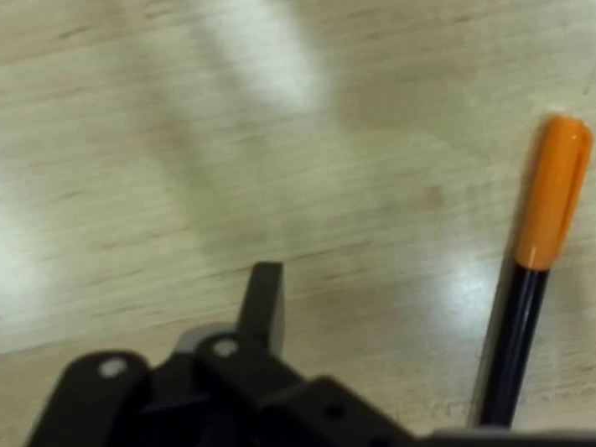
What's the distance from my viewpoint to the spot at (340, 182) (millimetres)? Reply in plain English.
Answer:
The spot at (340, 182) sits 168 millimetres from the camera.
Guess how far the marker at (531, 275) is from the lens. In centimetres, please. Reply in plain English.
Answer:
Seen from the camera, the marker at (531, 275) lies at a depth of 16.7 centimetres.
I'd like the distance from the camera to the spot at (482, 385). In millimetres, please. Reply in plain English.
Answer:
In camera coordinates, the spot at (482, 385) has a depth of 190 millimetres.
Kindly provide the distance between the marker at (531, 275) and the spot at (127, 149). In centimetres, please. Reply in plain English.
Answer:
The actual distance between the marker at (531, 275) and the spot at (127, 149) is close to 11.6 centimetres.
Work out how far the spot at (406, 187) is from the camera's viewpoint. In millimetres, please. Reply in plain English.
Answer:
From the lens, the spot at (406, 187) is about 167 millimetres away.
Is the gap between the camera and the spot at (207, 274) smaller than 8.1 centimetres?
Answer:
No
